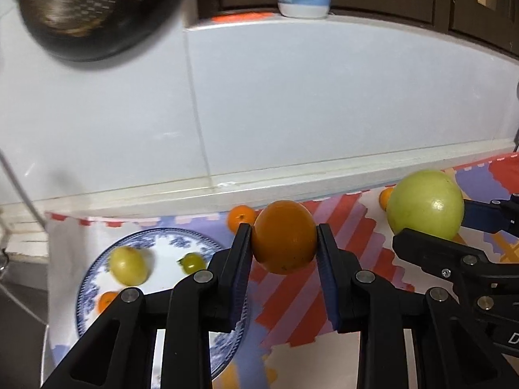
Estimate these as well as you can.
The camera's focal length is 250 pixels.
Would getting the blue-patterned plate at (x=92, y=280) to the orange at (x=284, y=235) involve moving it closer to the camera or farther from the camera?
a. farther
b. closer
b
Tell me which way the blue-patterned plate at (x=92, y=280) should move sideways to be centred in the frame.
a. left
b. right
b
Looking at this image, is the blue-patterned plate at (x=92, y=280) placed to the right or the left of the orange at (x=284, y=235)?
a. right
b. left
b
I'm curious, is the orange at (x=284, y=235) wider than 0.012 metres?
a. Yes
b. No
a
